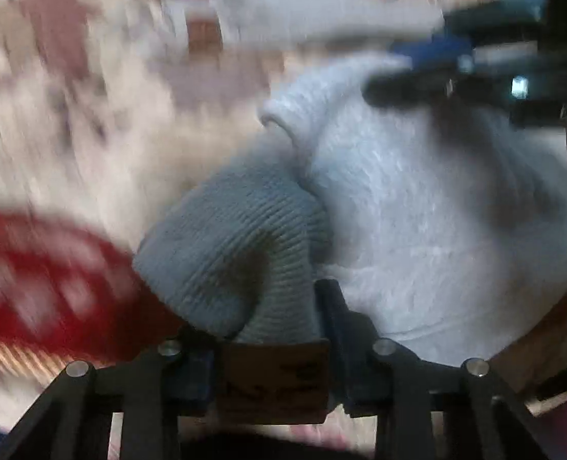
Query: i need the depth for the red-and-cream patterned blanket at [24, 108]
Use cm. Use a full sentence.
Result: Relative to the camera, the red-and-cream patterned blanket at [24, 108] sits at a depth of 14.3 cm.
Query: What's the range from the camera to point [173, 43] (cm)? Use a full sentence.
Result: Point [173, 43] has a depth from the camera of 27.4 cm.
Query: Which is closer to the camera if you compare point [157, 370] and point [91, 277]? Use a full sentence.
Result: Measured from the camera, the closer of point [157, 370] and point [91, 277] is point [157, 370].
